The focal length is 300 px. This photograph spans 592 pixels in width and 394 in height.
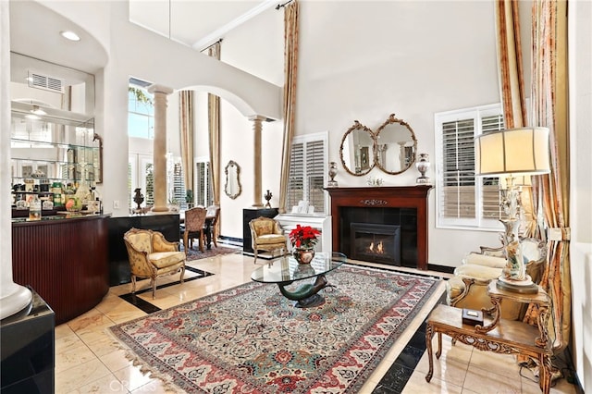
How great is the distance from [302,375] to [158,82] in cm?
474

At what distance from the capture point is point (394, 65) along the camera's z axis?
5.39 metres

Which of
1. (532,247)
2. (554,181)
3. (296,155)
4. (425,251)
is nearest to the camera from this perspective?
(554,181)

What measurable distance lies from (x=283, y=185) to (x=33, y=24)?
15.4ft

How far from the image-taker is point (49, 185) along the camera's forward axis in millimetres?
4172

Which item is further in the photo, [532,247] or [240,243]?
[240,243]

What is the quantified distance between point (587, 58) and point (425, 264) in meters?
3.72

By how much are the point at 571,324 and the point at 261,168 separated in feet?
19.4

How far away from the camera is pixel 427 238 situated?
5023 millimetres

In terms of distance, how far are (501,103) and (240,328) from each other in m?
4.59

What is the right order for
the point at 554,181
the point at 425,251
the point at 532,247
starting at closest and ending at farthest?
1. the point at 554,181
2. the point at 532,247
3. the point at 425,251

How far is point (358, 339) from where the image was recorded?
8.64 ft

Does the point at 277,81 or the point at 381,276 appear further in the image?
the point at 277,81

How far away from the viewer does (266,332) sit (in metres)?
2.77

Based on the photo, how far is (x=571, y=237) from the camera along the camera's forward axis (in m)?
2.13

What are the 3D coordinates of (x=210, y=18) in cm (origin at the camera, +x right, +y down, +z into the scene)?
(-229, -477, 790)

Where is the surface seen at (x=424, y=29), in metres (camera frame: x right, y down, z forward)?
(2.20, -2.89, 5.08)

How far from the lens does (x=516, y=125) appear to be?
3.96 meters

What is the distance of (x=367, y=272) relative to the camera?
4.82 metres

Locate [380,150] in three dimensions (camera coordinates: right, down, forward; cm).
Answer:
(159, -88, 554)

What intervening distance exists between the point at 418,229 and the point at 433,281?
0.99 m

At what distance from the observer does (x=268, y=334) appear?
2736mm

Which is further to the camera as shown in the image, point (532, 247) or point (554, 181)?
point (532, 247)
